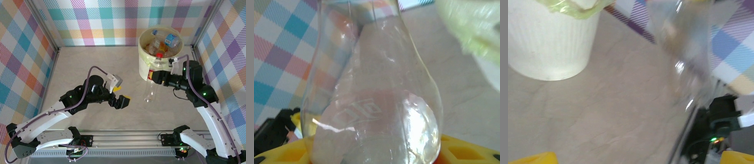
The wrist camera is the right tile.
Input: Should the TCP slide left or right to align with the thin liner at [582, 10]?
Output: left
Input: Please estimate how far the thin liner at [582, 10] lies ahead of the gripper tips along its pointing axis. (Unit: inches) Roughly is fine. Leave out the unit.
Output: 10
